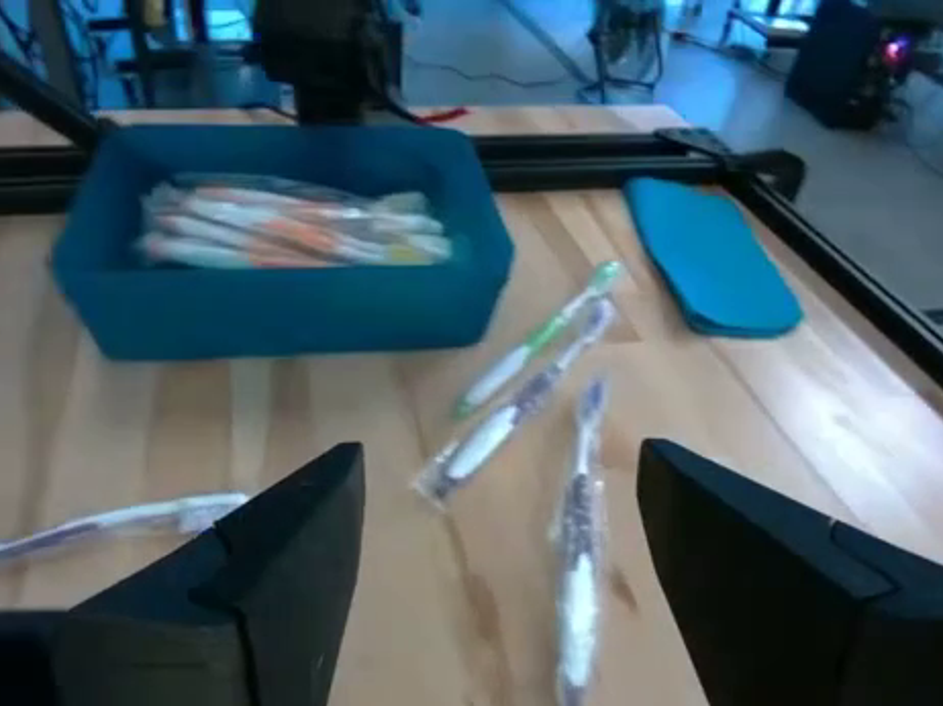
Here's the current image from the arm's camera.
Input: To put the blue tray near 284,225 where the blue lid is, should it go right or left in the photo? Answer in JSON.
Output: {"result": "right"}
Input: In terms of width, is the blue tray near 284,225 larger than 500 millimetres? Answer in JSON.
Output: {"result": false}
